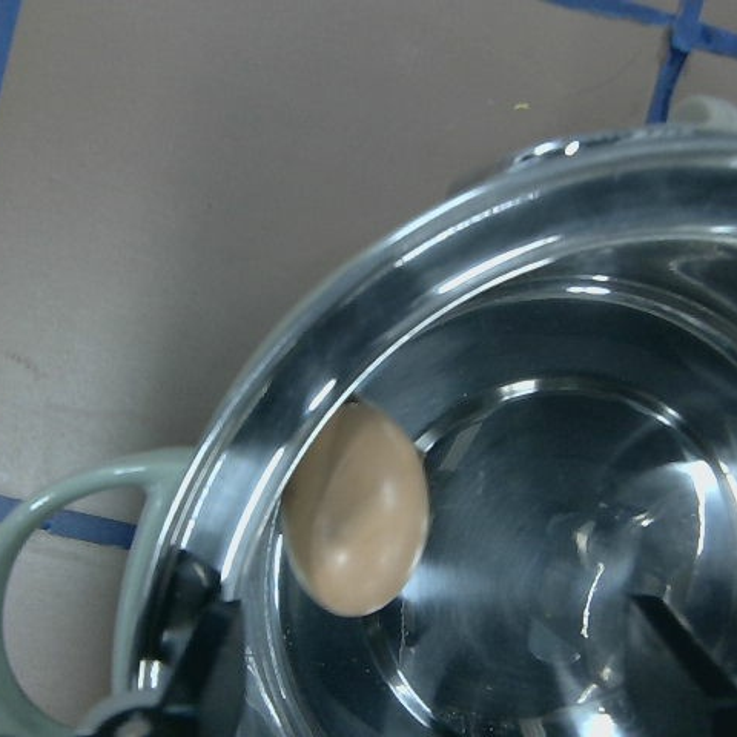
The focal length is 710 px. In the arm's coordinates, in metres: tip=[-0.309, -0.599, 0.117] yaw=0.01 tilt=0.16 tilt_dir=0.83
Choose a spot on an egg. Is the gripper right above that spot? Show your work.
Egg: pixel (356, 495)
Where the gripper would land: (404, 573)
Offset right in the picture ~ -0.013 m
Offset up in the picture ~ 0.023 m
Picture right, in the arm's axes = (cos(yaw), sin(yaw)) = (cos(0.01), sin(0.01)) = (1.000, 0.010)
Picture up, in the arm's axes = (-sin(yaw), cos(yaw)) = (-0.010, 1.000)
Move = offset right * picture right + offset up * picture up = -0.013 * (1.000, 0.010) + 0.023 * (-0.010, 1.000) = (-0.013, 0.023) m
New position = tip + move = (-0.309, -0.599) + (-0.013, 0.023) = (-0.322, -0.576) m
Distance to move = sqrt((-0.013)**2 + 0.023**2) = 0.026 m
Lined up (within 0.02 m)? 0.026 >= 0.02, so no
